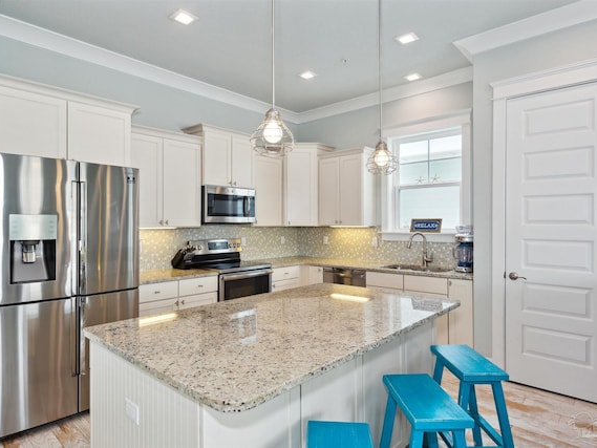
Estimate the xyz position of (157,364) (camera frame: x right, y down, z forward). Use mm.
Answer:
(-484, 484, 1266)

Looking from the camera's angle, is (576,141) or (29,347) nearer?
(29,347)

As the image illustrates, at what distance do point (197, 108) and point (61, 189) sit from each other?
2.16m

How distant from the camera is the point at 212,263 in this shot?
4279mm

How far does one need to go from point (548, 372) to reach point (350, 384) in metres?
2.27

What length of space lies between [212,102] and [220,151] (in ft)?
2.47

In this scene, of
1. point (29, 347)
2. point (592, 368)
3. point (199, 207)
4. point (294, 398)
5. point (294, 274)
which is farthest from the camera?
point (294, 274)

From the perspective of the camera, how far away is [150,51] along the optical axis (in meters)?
3.47

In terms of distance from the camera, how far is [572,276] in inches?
117

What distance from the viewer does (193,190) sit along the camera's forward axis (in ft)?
12.9

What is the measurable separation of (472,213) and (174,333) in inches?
128

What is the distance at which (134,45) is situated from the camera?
334 centimetres

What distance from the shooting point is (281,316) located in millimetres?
1960

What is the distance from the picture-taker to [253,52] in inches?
138

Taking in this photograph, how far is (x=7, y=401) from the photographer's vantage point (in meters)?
2.34

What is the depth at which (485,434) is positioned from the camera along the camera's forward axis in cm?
244

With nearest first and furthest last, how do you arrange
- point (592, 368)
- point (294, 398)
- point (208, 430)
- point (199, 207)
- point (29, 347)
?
point (208, 430), point (294, 398), point (29, 347), point (592, 368), point (199, 207)

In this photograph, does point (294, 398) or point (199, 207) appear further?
point (199, 207)

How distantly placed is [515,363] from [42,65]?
481cm

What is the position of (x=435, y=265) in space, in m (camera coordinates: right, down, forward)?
(1.56, 0.48, 4.26)

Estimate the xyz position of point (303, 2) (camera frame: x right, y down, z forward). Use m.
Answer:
(0.04, -1.63, 2.73)

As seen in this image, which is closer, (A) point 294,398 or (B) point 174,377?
(B) point 174,377

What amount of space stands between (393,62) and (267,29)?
1.39m
